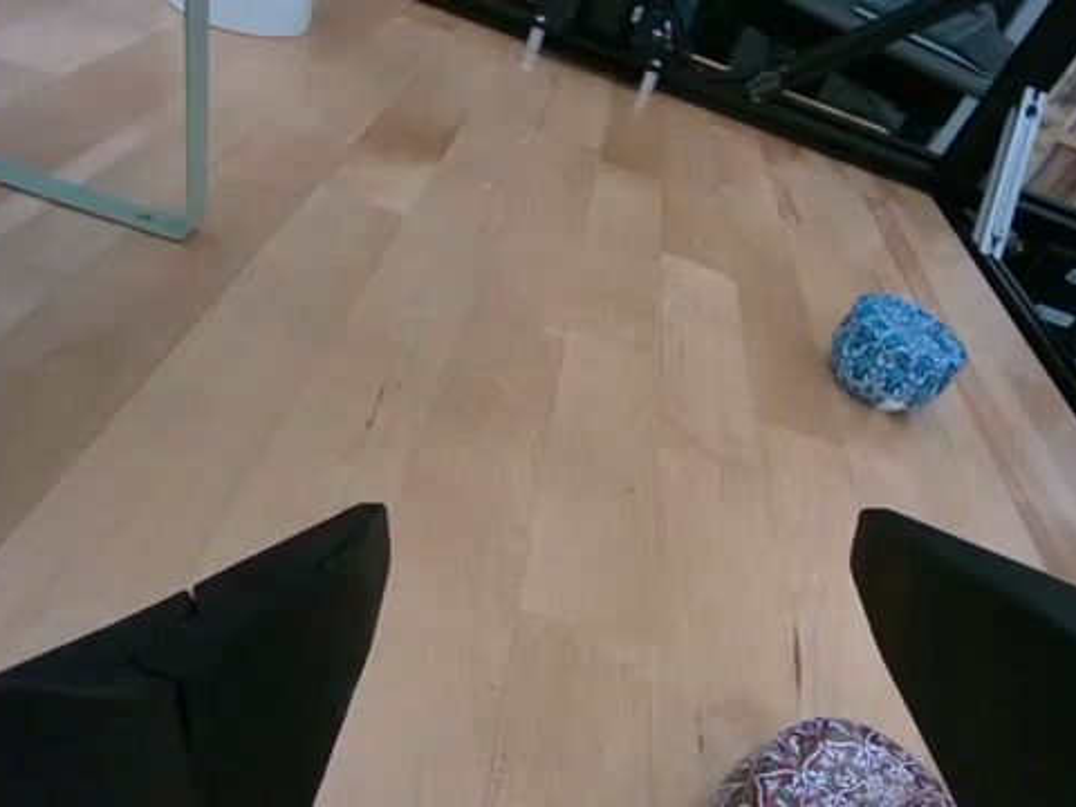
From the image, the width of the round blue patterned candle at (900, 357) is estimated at 5.9 cm.
